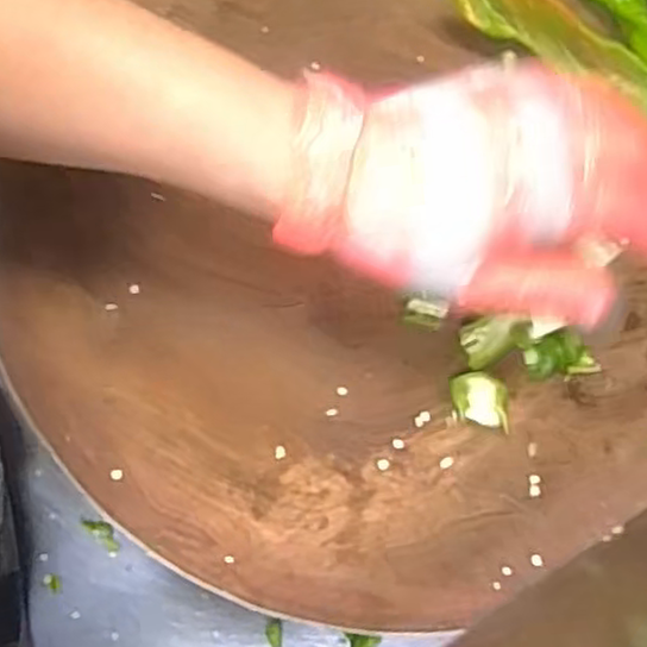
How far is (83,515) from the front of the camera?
0.48 m

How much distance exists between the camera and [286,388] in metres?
0.40

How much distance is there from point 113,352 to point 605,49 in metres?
0.28

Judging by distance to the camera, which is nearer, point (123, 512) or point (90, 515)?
point (123, 512)

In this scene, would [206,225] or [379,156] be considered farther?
[206,225]

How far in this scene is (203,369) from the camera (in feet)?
1.32

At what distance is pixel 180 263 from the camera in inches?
16.03

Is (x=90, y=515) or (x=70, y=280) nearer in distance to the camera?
(x=70, y=280)

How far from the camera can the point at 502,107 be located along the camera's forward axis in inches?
11.76

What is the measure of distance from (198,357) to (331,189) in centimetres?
13.8

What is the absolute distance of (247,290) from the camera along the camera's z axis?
1.340 feet

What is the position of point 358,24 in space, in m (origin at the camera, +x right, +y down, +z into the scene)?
(0.019, -0.159, 0.430)

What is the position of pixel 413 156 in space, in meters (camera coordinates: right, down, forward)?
(0.032, -0.061, 0.298)

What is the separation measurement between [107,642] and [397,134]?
33.2 cm

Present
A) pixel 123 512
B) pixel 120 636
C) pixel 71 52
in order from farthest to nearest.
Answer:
1. pixel 120 636
2. pixel 123 512
3. pixel 71 52

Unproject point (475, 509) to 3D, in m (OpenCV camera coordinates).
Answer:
(0.070, 0.086, 0.395)

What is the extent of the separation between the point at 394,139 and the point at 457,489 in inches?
6.94

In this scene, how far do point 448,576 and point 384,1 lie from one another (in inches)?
11.42

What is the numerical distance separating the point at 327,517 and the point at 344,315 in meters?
0.10

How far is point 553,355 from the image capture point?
402mm

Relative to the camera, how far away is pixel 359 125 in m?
0.30

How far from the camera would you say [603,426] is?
0.40 metres

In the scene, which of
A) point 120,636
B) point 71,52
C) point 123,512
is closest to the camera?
point 71,52
